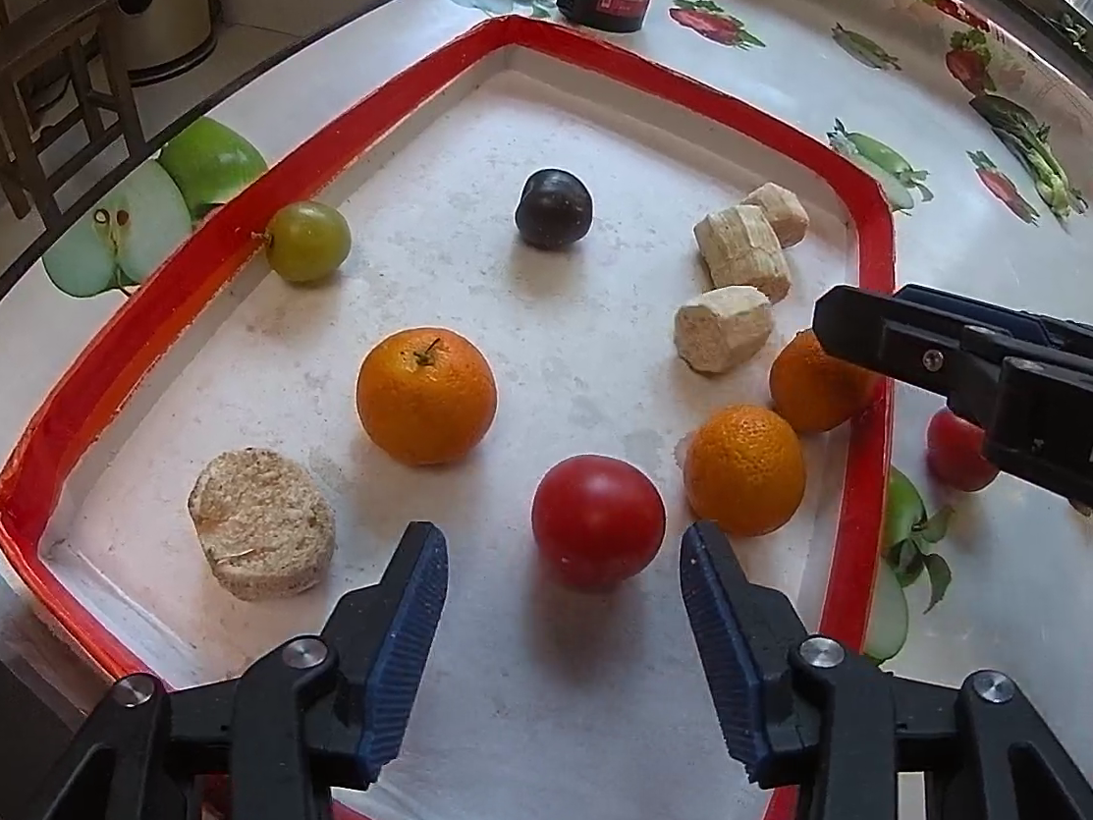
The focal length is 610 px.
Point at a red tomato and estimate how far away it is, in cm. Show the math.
Position in the image: (594, 509)
Opposite edges: (571, 458), (624, 578)
Apparent size = √((624 - 571)² + (578 - 458)²) = 131 px
Actual size ≈ 3.0 cm
Distance from the camera = focal length · actual size / apparent size = 610 · 3.0 / 131 = 14.0 cm
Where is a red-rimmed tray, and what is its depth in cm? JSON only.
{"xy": [109, 376], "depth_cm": 13.0}
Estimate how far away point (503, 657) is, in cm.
13.5
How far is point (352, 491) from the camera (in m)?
0.150
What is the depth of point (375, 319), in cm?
18.1
